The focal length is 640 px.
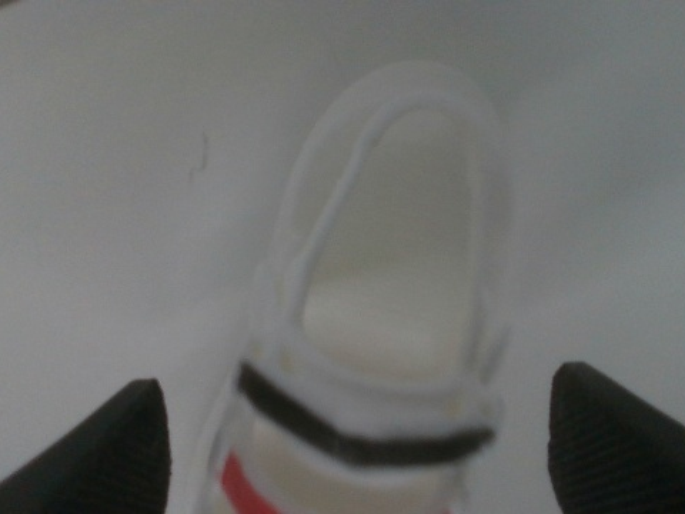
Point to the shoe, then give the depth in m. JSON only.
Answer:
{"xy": [381, 314], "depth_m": 0.144}

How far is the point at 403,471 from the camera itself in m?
0.12

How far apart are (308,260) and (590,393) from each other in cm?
6.7

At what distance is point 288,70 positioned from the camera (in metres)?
0.15

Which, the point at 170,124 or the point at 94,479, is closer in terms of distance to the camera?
the point at 94,479

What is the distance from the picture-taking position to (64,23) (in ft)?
0.50

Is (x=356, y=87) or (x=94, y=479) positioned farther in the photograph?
(x=356, y=87)

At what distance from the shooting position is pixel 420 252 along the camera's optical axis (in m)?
0.14

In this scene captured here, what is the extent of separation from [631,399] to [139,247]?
10.6 cm

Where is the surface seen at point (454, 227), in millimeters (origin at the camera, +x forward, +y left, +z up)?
(144, -25, 7)

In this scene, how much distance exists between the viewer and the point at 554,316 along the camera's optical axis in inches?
5.58

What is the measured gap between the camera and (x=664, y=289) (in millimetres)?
141

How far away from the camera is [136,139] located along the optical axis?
0.15m

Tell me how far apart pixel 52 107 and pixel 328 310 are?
0.263 feet

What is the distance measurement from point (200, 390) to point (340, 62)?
0.266 ft

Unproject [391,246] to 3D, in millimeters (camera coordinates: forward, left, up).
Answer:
(145, -11, 2)

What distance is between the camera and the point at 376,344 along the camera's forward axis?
0.14 meters

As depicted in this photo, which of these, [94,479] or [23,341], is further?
[23,341]
